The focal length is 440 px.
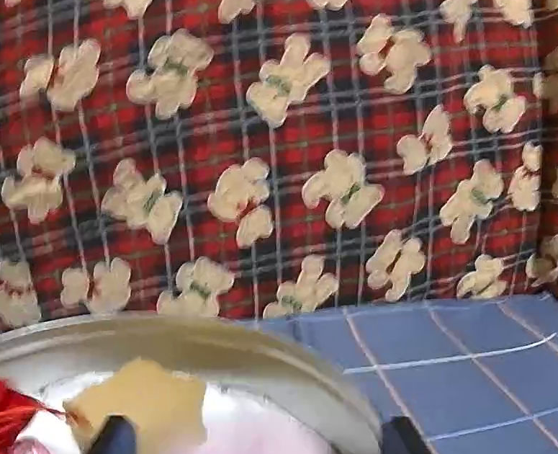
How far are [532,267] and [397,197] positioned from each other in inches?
8.37

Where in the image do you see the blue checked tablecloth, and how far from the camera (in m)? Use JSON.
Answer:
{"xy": [539, 388], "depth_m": 0.291}

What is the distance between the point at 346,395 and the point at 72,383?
191 millimetres

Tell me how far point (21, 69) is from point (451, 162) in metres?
0.42

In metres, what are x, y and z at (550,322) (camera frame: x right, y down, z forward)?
(0.288, 0.087, 0.396)

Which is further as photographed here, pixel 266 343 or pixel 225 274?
pixel 225 274

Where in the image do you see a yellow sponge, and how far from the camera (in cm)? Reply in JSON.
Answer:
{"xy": [165, 401], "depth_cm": 22.1}

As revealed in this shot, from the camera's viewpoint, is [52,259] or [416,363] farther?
[52,259]

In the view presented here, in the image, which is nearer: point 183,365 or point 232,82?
point 183,365

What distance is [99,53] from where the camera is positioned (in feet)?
1.13

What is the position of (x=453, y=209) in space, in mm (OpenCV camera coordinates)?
(183, -24, 442)

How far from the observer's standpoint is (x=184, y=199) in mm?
401

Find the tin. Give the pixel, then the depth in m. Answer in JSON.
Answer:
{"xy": [178, 323], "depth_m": 0.272}

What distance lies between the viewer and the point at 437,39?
38.8cm

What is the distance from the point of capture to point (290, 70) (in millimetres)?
390

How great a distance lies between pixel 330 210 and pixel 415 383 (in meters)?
0.18

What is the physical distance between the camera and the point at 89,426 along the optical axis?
199 mm

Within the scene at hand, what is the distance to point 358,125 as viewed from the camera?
408mm

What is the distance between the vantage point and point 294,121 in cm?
40.1

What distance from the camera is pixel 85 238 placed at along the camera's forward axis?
0.39m
